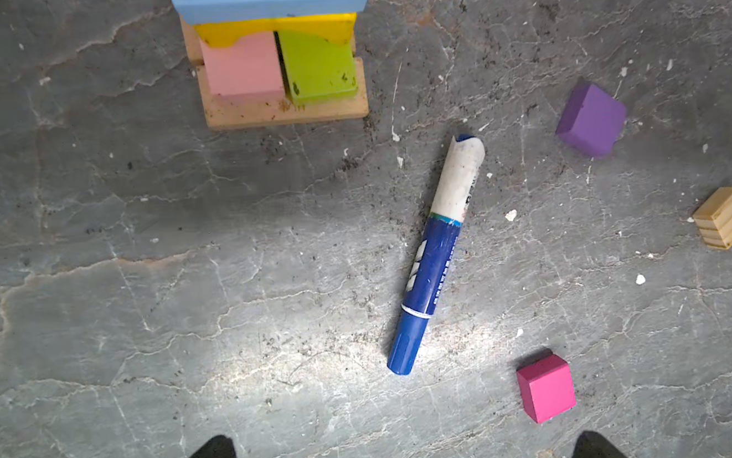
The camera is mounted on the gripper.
Quick one: the blue-and-white marker pen at <436, 255> or the tan cube at <724, 217>, which is farther out from the camera?
the tan cube

Could you check which is nearer to the camera, the purple cube at <590, 119> or the tower at <278, 48>?
the tower

Estimate the camera's range to the magenta cube at <546, 386>.
8.6 in

What's the distance to point <305, 264> from the camera position?
8.1 in

How far away does point <397, 92> sit from the point where this was shot?
8.1 in

Depth estimate for point <95, 63>, please.
7.3 in

Determine the distance from the blue-and-white marker pen at <436, 255> to the tower at <278, 48>.
4.6 in

